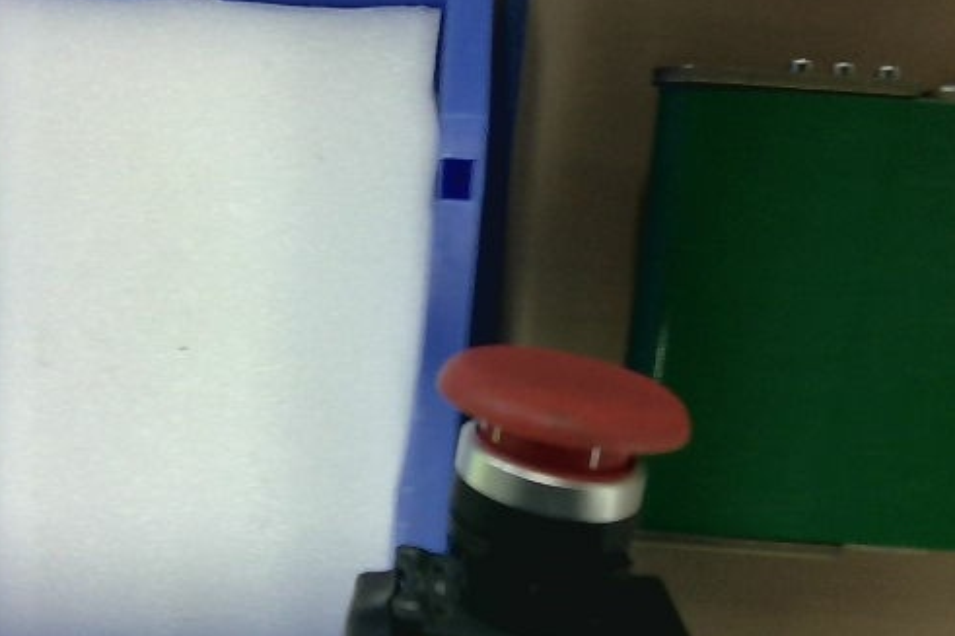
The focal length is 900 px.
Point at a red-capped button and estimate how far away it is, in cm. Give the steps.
Position in the image: (574, 415)
Endpoints: (438, 385), (687, 440)
Size in pixels = √((687 - 438)² + (440 - 385)²) = 255 px
True size ≈ 4.2 cm
Distance = focal length · true size / size in pixels = 900 · 4.2 / 255 = 14.8 cm
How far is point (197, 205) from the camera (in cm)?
33.3
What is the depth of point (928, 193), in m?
0.293
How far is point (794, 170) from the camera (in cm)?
29.1
